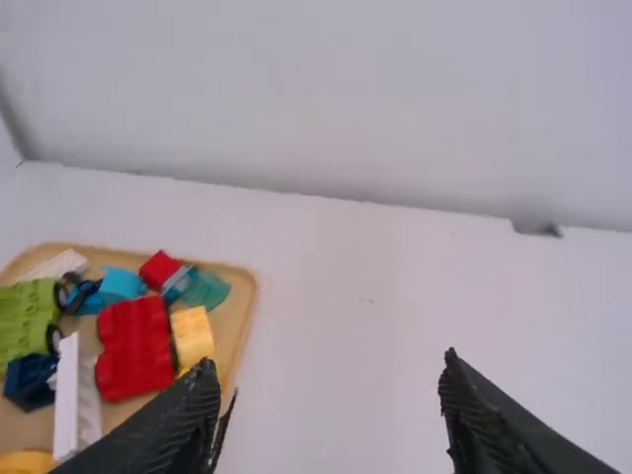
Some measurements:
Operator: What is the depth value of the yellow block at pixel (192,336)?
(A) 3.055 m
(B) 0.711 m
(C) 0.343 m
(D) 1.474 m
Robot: C
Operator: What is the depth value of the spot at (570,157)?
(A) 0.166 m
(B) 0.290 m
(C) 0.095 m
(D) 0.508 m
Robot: D
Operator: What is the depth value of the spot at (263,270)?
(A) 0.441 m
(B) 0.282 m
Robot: A
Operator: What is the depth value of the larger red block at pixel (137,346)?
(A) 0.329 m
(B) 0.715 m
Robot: A
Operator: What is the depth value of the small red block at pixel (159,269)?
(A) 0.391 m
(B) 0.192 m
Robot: A
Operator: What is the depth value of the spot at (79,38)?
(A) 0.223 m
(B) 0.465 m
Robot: B
